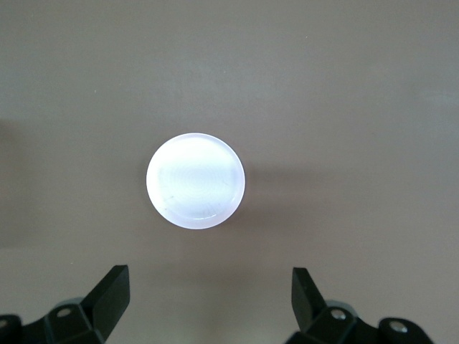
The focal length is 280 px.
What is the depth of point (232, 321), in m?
0.590
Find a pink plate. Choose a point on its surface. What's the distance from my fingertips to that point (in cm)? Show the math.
Where the fingertips would meet: pixel (212, 274), depth ≈ 16.4 cm
Pink plate: pixel (195, 181), depth ≈ 53.7 cm
Ahead = object depth - fingertip depth = 53.7 - 16.4 = 37.3 cm
Right of the fingertips ≈ -5.8 cm
Down from the fingertips ≈ -4.3 cm
Straight-line distance = sqrt(ahead^2 + right^2 + down^2) = sqrt(37.3^2 + (-5.8)^2 + (-4.3)^2) = 38.0 cm
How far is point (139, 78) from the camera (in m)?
0.505
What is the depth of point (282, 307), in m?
0.585
